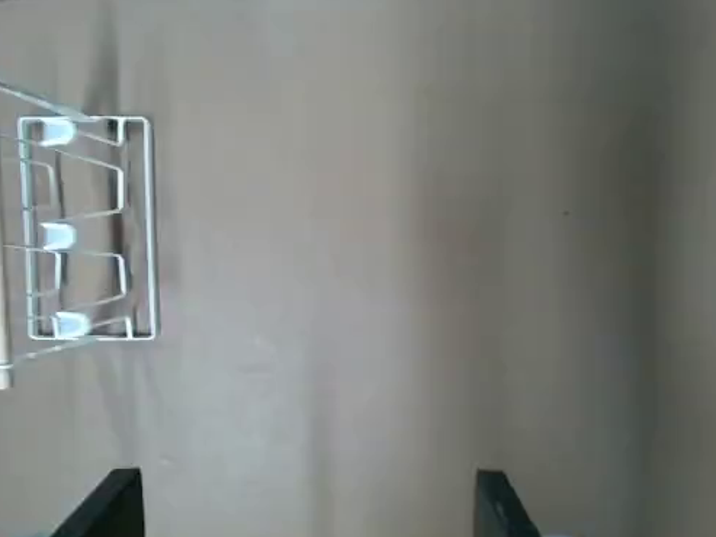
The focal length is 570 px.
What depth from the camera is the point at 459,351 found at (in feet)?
1.96

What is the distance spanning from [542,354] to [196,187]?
0.40 m

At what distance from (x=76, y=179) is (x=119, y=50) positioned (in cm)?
14.0

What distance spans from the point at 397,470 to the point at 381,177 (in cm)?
31.4

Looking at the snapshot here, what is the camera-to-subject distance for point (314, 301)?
0.59m

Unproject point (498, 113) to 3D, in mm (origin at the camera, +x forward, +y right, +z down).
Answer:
(587, 143, -157)

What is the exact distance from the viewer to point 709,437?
1.993ft

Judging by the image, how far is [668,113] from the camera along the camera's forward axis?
0.59 meters

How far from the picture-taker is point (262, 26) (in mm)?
579

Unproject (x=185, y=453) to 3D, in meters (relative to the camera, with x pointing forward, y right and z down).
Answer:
(0.597, -0.188, 0.202)

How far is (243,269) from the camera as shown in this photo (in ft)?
1.93

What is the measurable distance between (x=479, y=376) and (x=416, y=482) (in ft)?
0.44

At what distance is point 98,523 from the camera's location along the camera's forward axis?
0.364 ft

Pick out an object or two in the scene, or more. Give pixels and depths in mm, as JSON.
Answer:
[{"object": "bare rack", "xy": [147, 231], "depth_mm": 584}]

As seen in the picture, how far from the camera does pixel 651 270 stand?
598 millimetres
